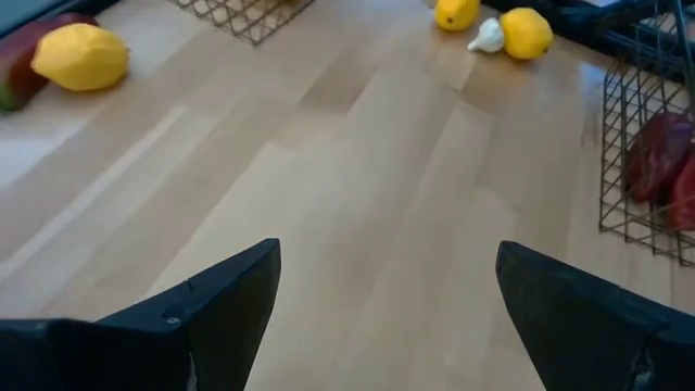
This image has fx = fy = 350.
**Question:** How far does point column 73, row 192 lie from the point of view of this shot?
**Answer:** Roughly 267 millimetres.

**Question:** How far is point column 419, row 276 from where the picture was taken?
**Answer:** It's roughly 275 millimetres from the lens.

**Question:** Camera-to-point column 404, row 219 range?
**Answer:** Approximately 298 millimetres.

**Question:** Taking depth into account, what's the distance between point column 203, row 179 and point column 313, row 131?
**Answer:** roughly 106 millimetres

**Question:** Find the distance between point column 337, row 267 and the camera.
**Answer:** 269 millimetres from the camera.

